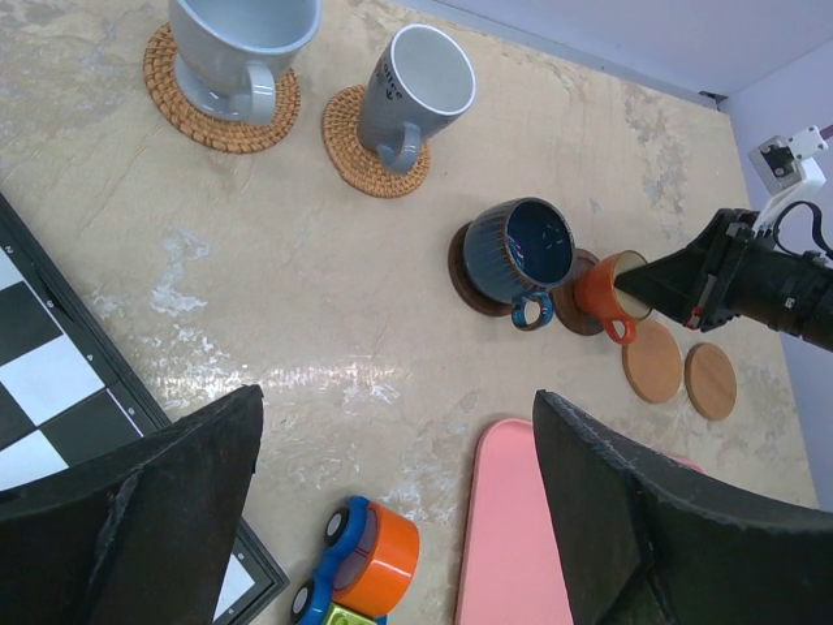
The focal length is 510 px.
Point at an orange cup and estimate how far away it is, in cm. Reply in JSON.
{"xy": [600, 298], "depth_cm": 47.1}
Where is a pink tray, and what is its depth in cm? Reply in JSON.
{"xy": [510, 580], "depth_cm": 40.8}
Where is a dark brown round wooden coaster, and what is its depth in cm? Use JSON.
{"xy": [484, 305], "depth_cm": 44.2}
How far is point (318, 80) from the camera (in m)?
0.413
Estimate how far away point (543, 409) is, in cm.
13.4
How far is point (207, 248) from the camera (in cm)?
34.3
